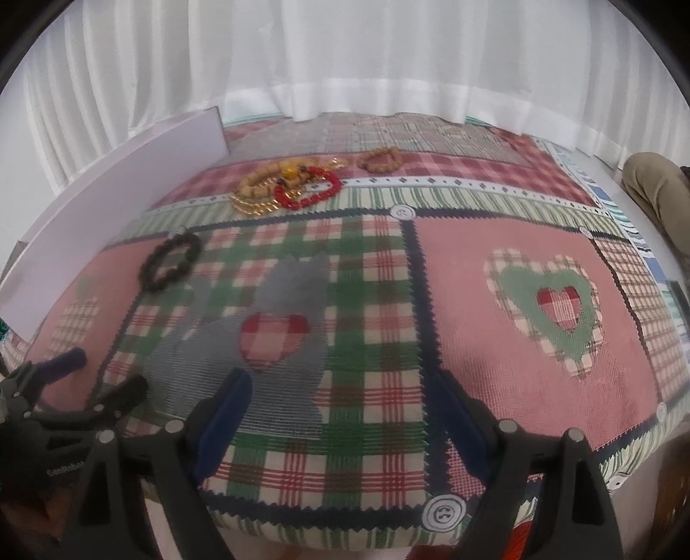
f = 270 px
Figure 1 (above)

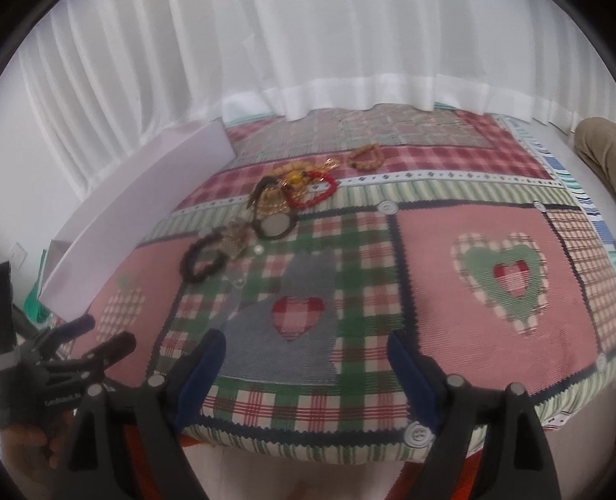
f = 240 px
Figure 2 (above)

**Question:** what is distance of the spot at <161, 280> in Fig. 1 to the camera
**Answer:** About 20.4 centimetres

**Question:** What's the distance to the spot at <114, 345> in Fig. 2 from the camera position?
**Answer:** About 12.3 centimetres

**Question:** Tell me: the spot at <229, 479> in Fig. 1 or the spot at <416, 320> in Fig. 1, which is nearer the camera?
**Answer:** The spot at <229, 479> in Fig. 1

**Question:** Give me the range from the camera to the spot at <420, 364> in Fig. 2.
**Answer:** About 7.8 centimetres

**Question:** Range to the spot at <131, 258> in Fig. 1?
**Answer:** About 23.7 centimetres

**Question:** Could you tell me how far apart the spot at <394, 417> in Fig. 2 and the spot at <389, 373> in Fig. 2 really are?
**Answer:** About 3.5 centimetres

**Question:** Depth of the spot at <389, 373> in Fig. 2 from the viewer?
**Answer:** About 15.5 centimetres

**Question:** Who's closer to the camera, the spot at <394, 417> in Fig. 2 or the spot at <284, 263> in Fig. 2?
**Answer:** The spot at <394, 417> in Fig. 2

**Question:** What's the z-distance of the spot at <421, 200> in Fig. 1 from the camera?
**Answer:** About 24.4 centimetres

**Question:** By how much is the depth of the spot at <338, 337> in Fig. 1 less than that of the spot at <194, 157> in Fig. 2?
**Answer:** 22.5 centimetres

